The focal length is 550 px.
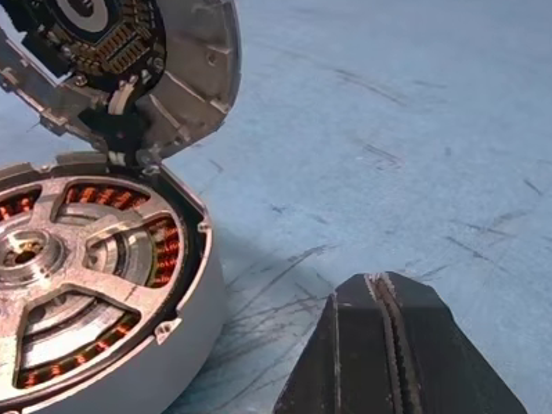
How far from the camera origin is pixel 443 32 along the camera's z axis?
0.303 m

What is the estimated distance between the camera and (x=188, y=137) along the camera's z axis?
6.14 inches

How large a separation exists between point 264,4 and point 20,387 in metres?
0.289

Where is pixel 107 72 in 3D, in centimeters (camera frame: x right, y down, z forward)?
(-4.6, -3.7, 15.4)

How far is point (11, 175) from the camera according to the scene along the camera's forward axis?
173mm

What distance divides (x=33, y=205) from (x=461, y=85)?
19.3 centimetres

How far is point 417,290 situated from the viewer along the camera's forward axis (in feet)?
0.281

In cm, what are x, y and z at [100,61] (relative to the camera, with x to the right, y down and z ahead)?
(-4.7, -3.9, 15.3)

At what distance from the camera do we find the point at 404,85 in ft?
0.860

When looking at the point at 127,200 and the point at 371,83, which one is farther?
the point at 371,83

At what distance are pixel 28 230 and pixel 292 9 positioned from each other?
9.45 inches

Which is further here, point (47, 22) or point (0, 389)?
point (47, 22)

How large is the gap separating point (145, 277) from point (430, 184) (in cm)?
11.4

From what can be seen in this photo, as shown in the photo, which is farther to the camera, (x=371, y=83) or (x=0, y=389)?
(x=371, y=83)

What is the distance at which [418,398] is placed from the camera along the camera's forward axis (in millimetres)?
64

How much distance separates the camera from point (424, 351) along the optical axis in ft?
0.233

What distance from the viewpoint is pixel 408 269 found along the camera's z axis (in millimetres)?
172

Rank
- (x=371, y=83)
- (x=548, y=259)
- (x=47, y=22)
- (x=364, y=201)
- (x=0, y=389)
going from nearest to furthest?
(x=0, y=389) → (x=47, y=22) → (x=548, y=259) → (x=364, y=201) → (x=371, y=83)

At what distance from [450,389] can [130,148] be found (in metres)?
0.125

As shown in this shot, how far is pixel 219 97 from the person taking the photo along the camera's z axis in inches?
5.71

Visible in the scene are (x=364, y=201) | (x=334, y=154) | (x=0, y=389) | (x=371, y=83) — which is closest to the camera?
(x=0, y=389)

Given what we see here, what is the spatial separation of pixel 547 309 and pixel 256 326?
0.086 meters

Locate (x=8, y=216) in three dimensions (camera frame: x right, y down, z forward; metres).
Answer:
(-0.079, 0.003, 0.166)
